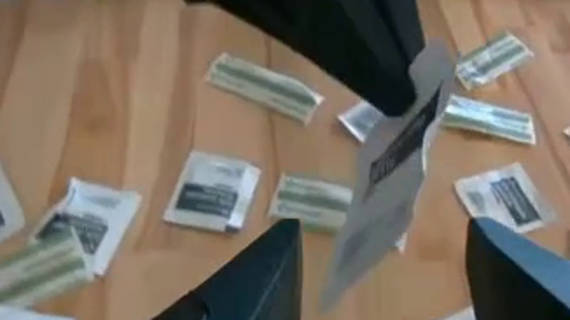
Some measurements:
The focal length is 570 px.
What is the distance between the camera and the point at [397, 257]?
about 35.3cm
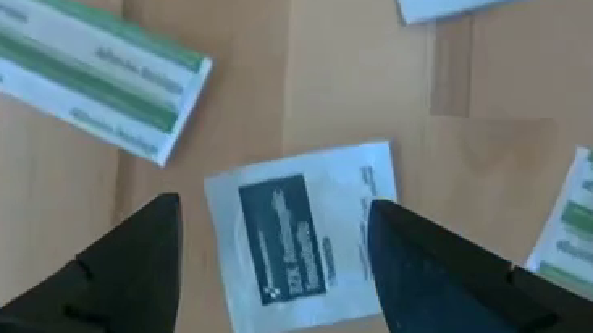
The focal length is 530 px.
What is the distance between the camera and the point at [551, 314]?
about 6.7cm
